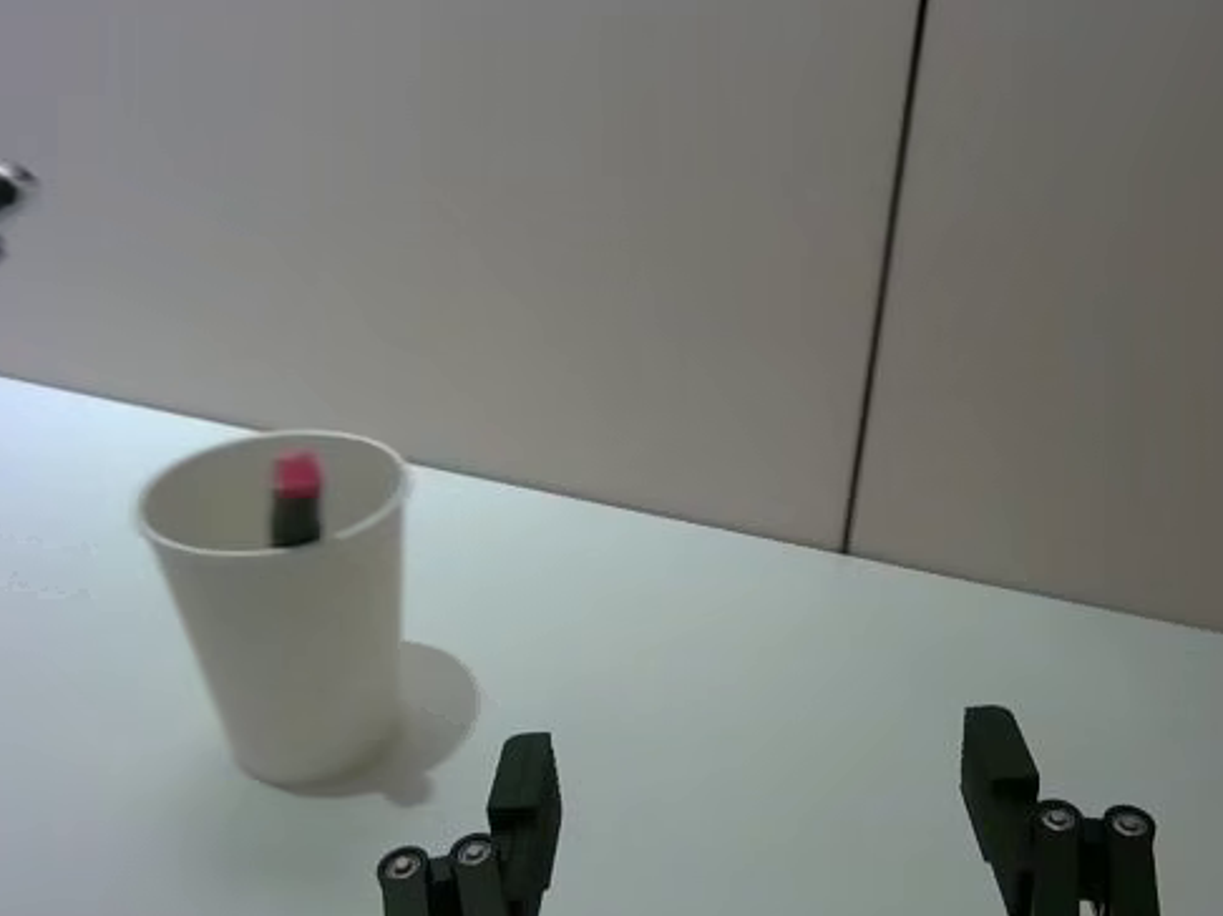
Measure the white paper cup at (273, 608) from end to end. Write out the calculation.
Physical span ≈ 13.2 cm
Endpoints: (273, 434), (273, 781)
Span in the image = 781 - 434 = 347 px
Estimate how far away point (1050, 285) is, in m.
0.443
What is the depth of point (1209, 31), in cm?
37.7
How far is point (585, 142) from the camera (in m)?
0.475
